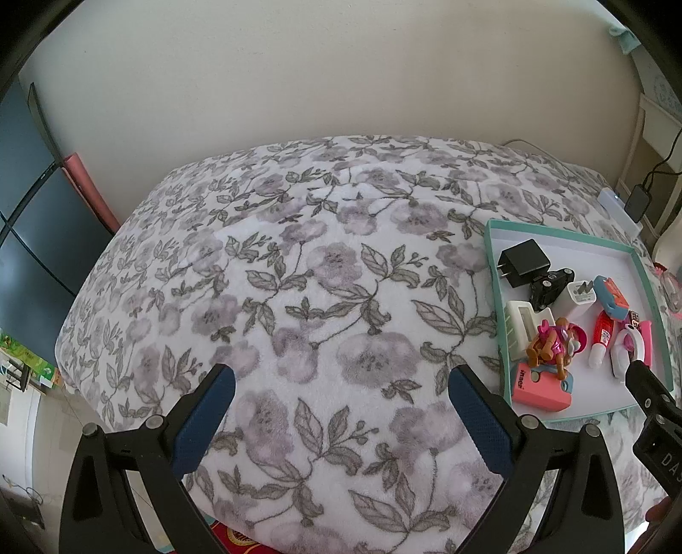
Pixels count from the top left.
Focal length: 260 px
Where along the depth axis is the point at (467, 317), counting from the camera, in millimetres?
Around 247 millimetres
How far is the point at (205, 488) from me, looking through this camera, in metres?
Around 0.185 metres
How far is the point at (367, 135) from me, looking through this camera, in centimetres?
Around 50.4 centimetres
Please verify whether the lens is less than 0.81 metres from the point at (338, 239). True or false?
True
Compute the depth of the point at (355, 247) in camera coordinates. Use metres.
Around 0.326 metres
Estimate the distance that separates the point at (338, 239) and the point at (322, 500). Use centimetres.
Around 30.0 centimetres
